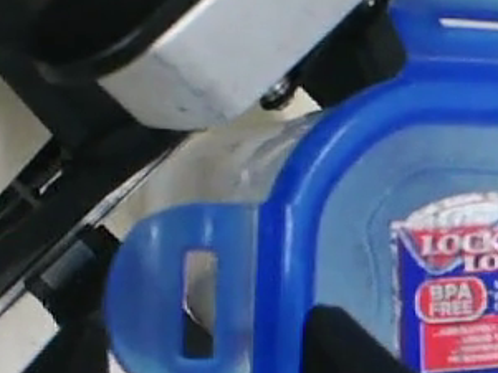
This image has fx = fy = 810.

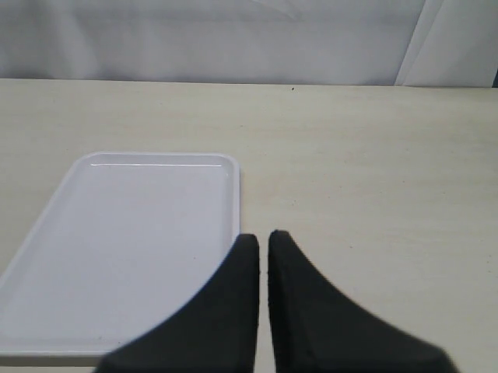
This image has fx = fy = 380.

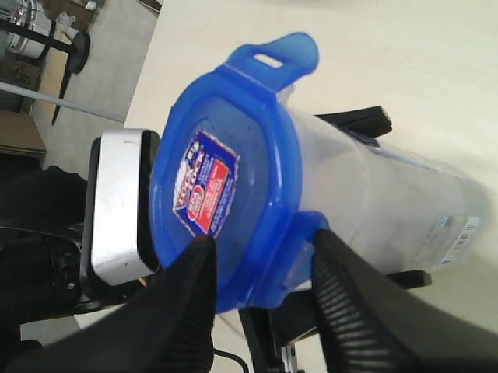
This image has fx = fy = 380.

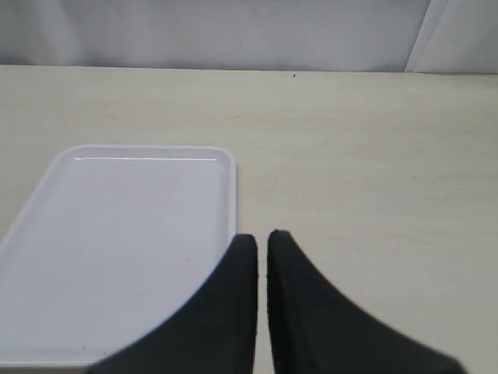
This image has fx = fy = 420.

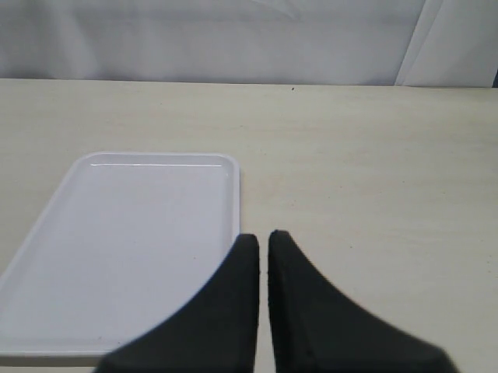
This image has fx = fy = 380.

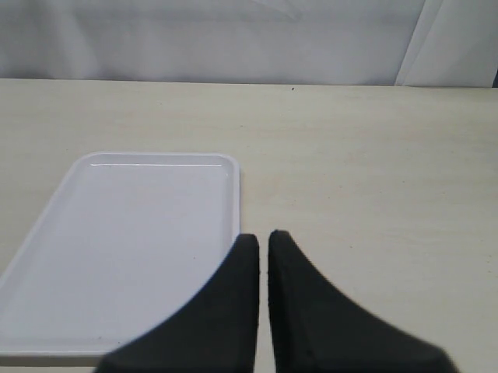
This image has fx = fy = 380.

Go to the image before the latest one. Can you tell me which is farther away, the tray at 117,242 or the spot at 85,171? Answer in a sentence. Comparing the tray at 117,242 with the spot at 85,171, the object at greater depth is the spot at 85,171.
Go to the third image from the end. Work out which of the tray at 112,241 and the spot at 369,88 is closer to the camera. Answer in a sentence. In the depth comparison of the tray at 112,241 and the spot at 369,88, the closer one is the tray at 112,241.
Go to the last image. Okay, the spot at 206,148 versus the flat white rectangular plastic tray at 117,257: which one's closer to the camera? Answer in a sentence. Weighing the spot at 206,148 against the flat white rectangular plastic tray at 117,257 for camera distance, the nearer is the flat white rectangular plastic tray at 117,257.
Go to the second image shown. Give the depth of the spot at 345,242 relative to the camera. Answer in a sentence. The distance from the camera to the spot at 345,242 is 37.4 centimeters.
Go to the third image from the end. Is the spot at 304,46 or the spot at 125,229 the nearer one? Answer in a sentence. Between the spot at 304,46 and the spot at 125,229, the one more in the foreground is the spot at 125,229.
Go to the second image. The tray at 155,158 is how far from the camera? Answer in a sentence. The distance between the lens and the tray at 155,158 is 48.1 centimeters.
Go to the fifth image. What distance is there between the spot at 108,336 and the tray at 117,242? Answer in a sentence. The 3D distance between the spot at 108,336 and the tray at 117,242 comes to 9.8 centimeters.
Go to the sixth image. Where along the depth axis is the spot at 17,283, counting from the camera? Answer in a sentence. Seen from the camera, the spot at 17,283 lies at a depth of 32.2 centimeters.
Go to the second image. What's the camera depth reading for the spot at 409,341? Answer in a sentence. The photo places the spot at 409,341 at a depth of 5.9 centimeters.
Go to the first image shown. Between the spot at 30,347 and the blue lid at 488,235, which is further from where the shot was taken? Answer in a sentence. When the blue lid at 488,235 and the spot at 30,347 are compared by camera distance, the farther is the spot at 30,347.
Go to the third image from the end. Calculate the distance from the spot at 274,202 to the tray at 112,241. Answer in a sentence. As the crow flies, the spot at 274,202 to the tray at 112,241 is 15.8 centimeters.
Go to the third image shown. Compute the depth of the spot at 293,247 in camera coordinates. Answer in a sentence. The range from the camera to the spot at 293,247 is 11.2 centimeters.
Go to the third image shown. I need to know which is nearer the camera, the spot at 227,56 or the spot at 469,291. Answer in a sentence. Of the spot at 227,56 and the spot at 469,291, the lower depth value goes to the spot at 469,291.
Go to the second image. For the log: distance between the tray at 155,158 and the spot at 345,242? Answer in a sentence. The direct distance between the tray at 155,158 and the spot at 345,242 works out to 25.1 centimeters.
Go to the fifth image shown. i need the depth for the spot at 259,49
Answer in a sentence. The camera sees the spot at 259,49 at a depth of 66.1 centimeters.
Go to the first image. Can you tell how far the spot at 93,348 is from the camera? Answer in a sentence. The depth of the spot at 93,348 is 10.2 centimeters.
